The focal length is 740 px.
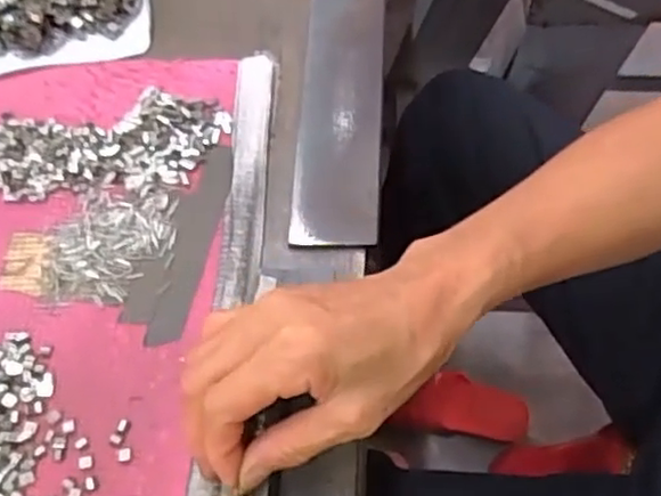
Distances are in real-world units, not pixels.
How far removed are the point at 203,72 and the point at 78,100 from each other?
0.256 ft

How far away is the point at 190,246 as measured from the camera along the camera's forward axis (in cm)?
41.0

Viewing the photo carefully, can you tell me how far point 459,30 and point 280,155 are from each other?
63.7cm

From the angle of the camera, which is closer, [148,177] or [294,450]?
[294,450]

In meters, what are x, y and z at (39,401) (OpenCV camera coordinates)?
(-0.143, 0.076, 0.372)

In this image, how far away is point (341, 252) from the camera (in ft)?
1.352

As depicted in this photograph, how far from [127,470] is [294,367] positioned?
0.121 meters

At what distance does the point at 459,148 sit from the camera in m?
0.629

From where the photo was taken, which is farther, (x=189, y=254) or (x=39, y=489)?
(x=189, y=254)

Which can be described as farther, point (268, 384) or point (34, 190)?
point (34, 190)

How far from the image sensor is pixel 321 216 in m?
0.416

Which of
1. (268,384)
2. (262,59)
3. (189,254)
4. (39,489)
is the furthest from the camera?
(262,59)

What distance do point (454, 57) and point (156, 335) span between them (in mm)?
774

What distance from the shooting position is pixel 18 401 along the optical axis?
37.3 centimetres

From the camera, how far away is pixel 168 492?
35.2cm

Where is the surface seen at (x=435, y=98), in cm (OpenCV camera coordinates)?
(9.1, -12.9, 63.3)

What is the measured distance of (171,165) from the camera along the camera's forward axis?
429 millimetres

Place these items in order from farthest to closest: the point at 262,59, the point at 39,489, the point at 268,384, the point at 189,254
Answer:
the point at 262,59, the point at 189,254, the point at 39,489, the point at 268,384

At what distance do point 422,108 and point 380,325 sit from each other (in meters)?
0.367

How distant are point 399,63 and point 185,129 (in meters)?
0.707

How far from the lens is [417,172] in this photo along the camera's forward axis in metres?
0.624

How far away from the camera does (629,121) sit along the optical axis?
387 millimetres

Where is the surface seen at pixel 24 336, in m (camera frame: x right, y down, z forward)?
(-0.157, 0.046, 0.389)
